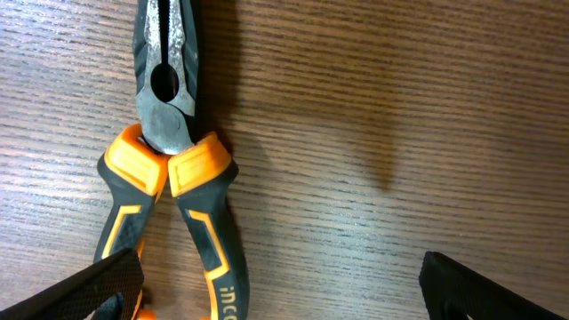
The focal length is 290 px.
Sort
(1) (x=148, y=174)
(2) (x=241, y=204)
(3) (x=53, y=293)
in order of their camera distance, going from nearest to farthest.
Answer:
(3) (x=53, y=293)
(1) (x=148, y=174)
(2) (x=241, y=204)

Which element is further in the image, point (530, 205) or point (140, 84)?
point (530, 205)

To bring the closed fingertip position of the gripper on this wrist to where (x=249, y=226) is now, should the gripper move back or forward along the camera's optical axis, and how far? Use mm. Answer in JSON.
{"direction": "forward", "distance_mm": 27}

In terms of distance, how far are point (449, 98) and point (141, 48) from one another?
10.0 centimetres

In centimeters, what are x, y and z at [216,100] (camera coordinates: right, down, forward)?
(-2.3, -2.0, 10.0)

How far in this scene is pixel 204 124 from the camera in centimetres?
10.3

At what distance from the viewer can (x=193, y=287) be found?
13.6 cm

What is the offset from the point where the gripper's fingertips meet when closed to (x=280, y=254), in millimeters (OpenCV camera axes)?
(0, 8, 33)

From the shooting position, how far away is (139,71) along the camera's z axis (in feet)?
0.27

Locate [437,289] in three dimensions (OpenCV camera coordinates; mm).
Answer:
(46, 39, 85)

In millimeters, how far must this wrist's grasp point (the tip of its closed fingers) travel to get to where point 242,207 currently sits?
32

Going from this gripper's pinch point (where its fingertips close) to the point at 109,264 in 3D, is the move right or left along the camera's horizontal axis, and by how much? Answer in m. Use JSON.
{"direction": "left", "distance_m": 0.047}

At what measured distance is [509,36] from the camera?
9.2 centimetres

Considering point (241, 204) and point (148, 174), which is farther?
point (241, 204)

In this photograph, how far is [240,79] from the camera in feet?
0.32

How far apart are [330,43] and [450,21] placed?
0.125 feet

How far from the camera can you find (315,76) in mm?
96

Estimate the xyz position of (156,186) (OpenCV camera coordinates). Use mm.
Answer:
(-40, 9, 92)

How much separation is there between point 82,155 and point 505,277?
0.628 feet

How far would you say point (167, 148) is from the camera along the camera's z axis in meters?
0.09

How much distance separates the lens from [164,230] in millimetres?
122

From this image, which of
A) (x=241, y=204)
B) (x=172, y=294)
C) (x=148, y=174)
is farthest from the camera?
(x=172, y=294)

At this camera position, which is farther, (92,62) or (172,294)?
(172,294)

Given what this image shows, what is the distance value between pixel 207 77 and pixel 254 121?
0.02 m

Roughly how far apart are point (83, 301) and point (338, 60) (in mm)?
97

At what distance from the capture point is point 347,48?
0.09m

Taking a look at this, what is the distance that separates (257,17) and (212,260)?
0.273 ft
